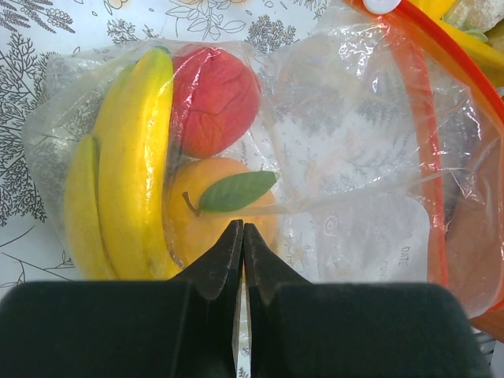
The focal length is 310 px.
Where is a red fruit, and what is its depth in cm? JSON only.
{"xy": [216, 88], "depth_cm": 17.2}
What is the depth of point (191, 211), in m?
0.17
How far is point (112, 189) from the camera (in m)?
0.15
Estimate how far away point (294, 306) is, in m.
0.03
